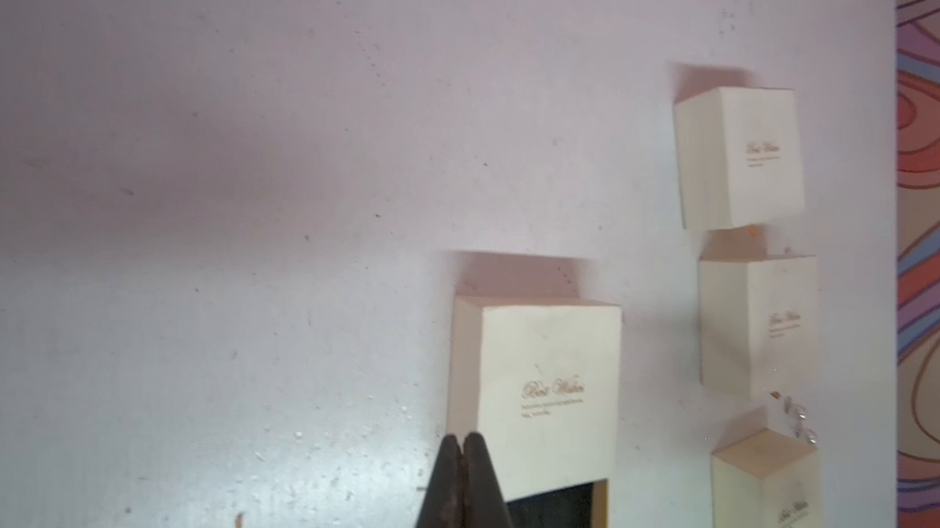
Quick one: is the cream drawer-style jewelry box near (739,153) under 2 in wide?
No
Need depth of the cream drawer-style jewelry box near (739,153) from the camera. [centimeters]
26.3 cm
